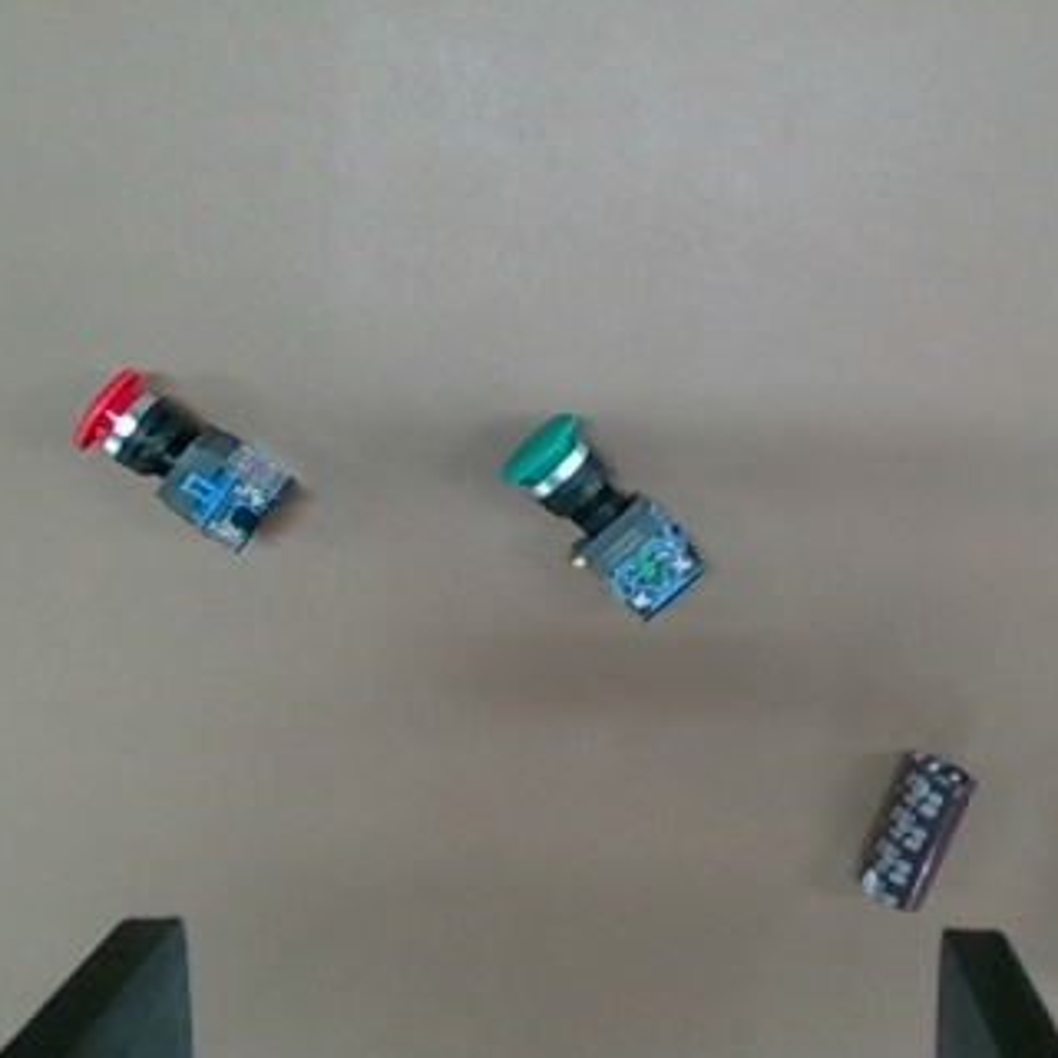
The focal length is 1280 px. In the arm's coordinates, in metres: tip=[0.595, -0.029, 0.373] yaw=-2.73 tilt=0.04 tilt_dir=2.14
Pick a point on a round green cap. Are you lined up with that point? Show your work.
Round green cap: at (553, 441)
Going straight down, the gripper lands at: (618, 504)
Error right in the picture ~ -0.025 m
Error up in the picture ~ 0.026 m
Picture right, in the arm's axes = (cos(yaw), sin(yaw)) = (cos(-2.73), sin(-2.73)) = (-0.916, -0.400)
Picture up, in the arm's axes = (-sin(yaw), cos(yaw)) = (0.400, -0.916)
Move = error right * picture right + error up * picture up = -0.025 * (-0.916, -0.400) + 0.026 * (0.400, -0.916) = (0.033, -0.014) m
Target = tip + move = (0.595, -0.029) + (0.033, -0.014) = (0.628, -0.043) m
Length of the move = sqrt(0.033**2 + (-0.014)**2) = 0.036 m
Lined up (within 0.02 m)? 0.036 >= 0.02, so no
